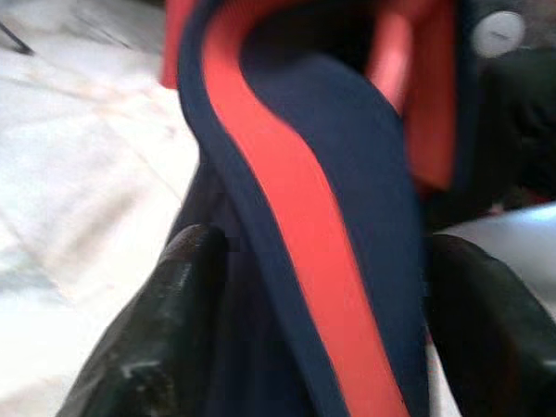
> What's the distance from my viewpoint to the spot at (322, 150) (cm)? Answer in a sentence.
In this image, the depth of the spot at (322, 150) is roughly 8.4 cm.
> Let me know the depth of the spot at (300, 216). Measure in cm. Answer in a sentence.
The range from the camera to the spot at (300, 216) is 7.8 cm.
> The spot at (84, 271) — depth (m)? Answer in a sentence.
From where the picture was taken, the spot at (84, 271) is about 0.761 m away.
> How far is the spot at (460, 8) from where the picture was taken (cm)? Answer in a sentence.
The camera is separated from the spot at (460, 8) by 9.4 cm.
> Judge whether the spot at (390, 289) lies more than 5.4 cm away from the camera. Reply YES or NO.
YES
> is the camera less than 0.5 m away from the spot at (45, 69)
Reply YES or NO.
NO
